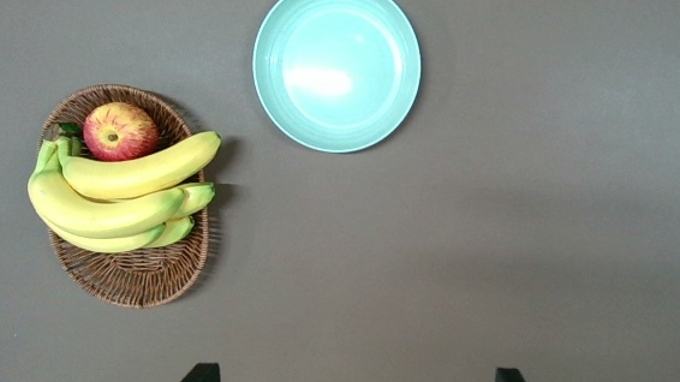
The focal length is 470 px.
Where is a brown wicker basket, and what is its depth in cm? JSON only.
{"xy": [145, 278], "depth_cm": 60.9}
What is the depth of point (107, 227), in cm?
49.9
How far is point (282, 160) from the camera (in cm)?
59.1
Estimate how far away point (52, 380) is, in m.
0.655
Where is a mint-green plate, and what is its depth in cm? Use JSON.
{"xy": [338, 61], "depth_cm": 56.3}
